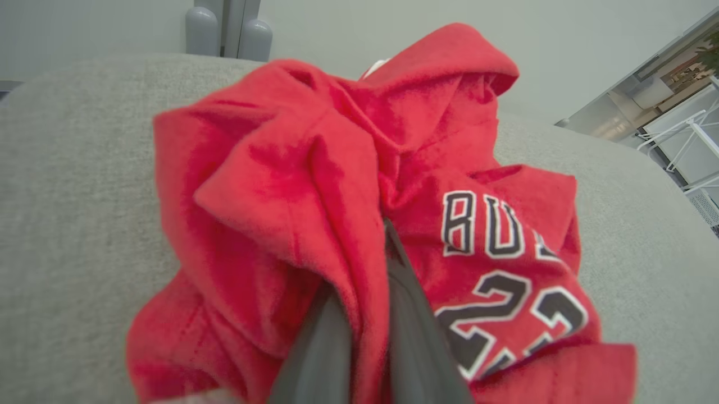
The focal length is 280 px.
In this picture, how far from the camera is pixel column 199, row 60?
Roughly 150 mm from the viewpoint.
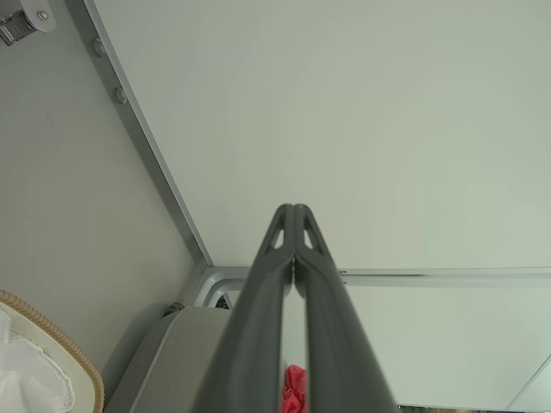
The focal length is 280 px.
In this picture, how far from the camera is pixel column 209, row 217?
Roughly 785 mm from the viewpoint.
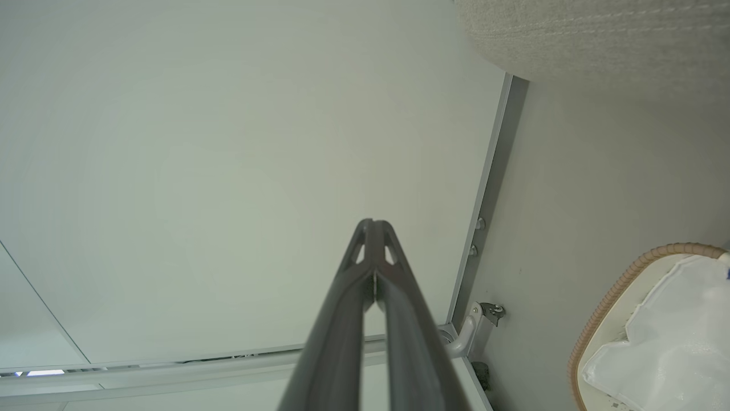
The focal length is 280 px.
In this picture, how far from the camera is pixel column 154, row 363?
Roughly 859 mm from the viewpoint.
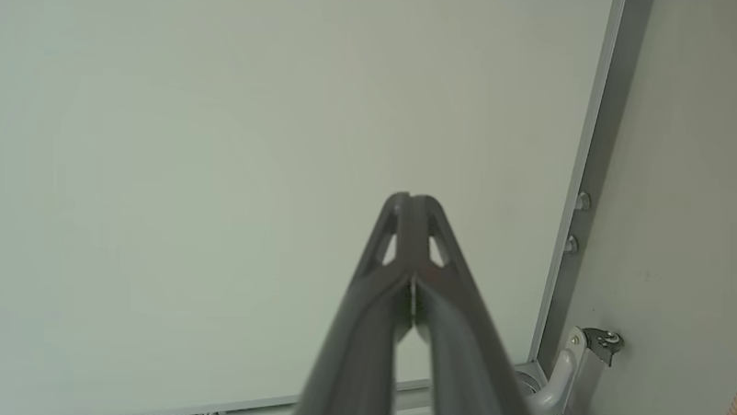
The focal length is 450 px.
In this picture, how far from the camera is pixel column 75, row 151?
Roughly 648 mm from the viewpoint.
